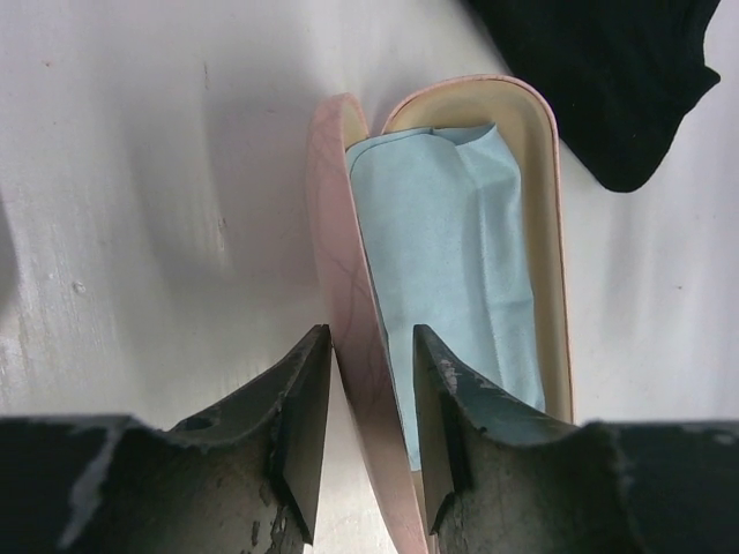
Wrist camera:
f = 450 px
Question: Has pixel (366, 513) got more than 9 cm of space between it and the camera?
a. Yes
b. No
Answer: a.

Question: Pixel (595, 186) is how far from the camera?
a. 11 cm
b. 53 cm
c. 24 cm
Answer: c.

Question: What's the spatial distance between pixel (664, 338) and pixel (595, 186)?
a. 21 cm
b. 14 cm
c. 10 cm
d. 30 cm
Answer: b.

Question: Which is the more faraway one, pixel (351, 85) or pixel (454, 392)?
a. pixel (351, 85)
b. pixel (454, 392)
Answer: a.

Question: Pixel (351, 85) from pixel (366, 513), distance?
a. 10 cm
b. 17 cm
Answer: b.

